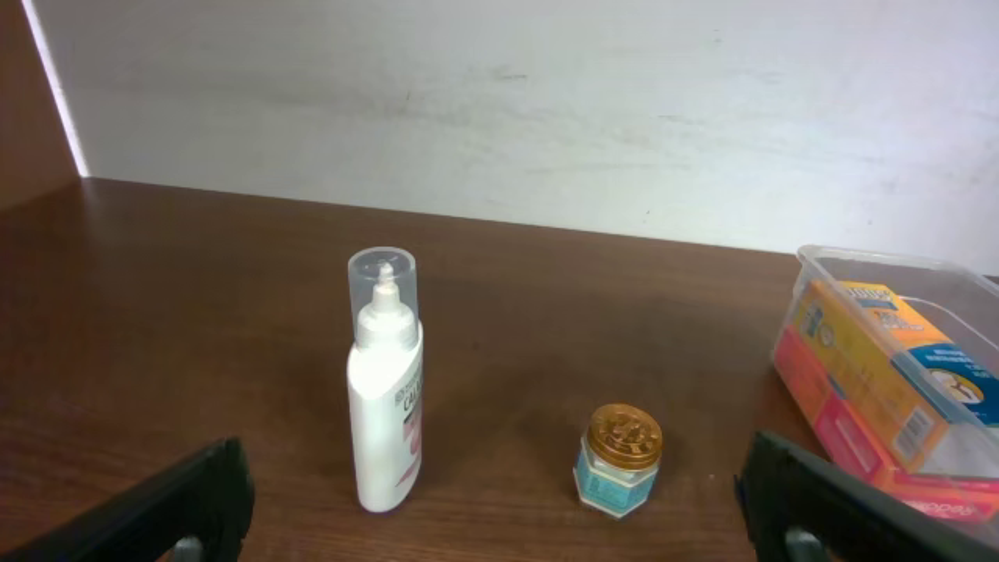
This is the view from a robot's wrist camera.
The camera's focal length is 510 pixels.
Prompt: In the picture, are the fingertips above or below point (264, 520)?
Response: above

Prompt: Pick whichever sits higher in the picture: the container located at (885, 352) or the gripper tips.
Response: the container located at (885, 352)

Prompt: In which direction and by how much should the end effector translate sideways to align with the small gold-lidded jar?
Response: 60 mm to the right

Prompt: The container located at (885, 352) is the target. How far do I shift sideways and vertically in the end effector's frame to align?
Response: 227 mm to the right and 95 mm down

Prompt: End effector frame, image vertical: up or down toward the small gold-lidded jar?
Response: down

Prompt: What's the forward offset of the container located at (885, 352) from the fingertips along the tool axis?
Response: approximately 178 mm

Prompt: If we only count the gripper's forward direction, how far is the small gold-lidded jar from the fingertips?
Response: approximately 123 mm

